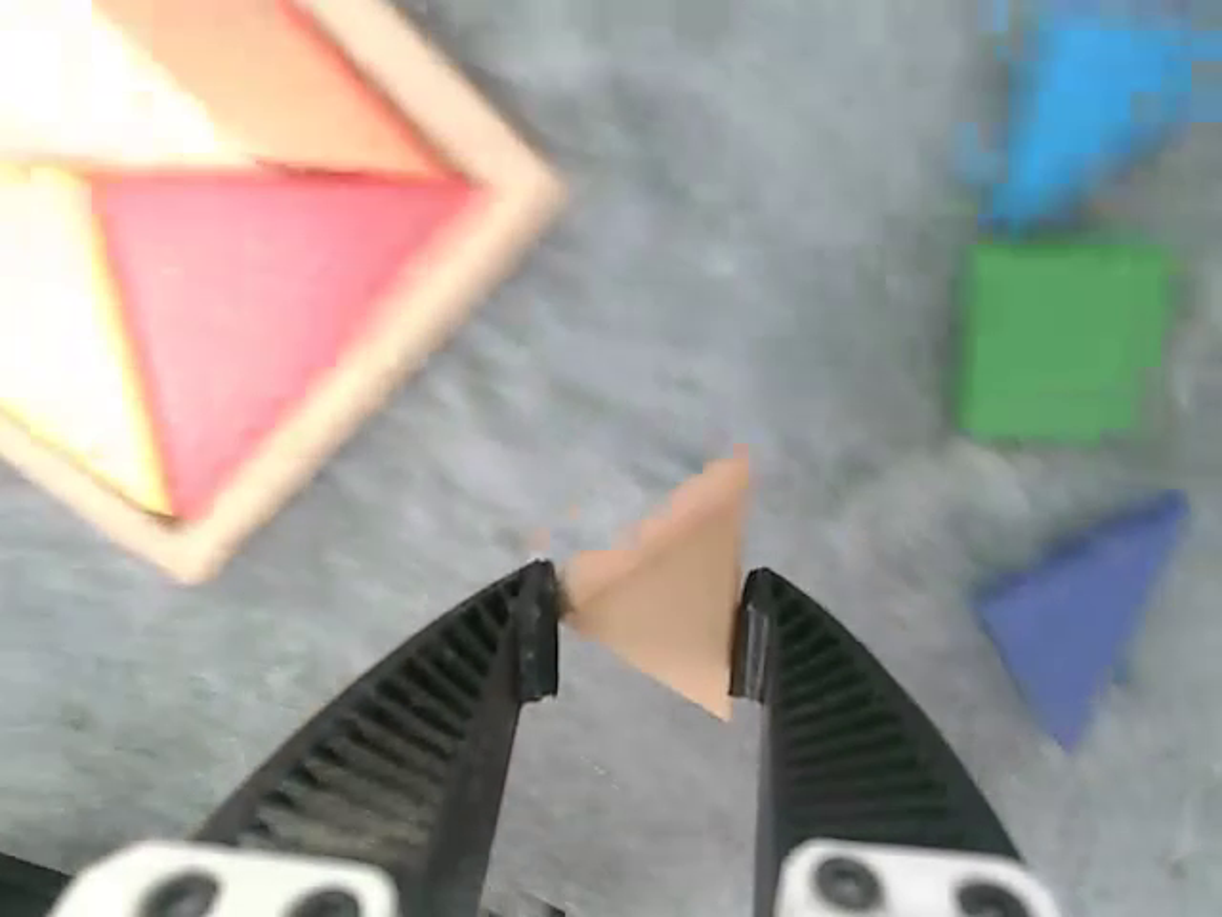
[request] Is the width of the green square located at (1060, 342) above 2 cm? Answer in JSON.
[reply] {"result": true}
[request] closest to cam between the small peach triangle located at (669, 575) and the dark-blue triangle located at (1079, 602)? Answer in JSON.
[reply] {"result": "small peach triangle"}
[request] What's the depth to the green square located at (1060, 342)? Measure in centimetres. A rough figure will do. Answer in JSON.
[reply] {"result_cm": 16}
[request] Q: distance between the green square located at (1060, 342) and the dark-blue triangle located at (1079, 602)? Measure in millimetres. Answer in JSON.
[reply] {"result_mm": 63}
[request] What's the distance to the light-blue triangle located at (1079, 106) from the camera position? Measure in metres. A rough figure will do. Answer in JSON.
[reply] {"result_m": 0.15}
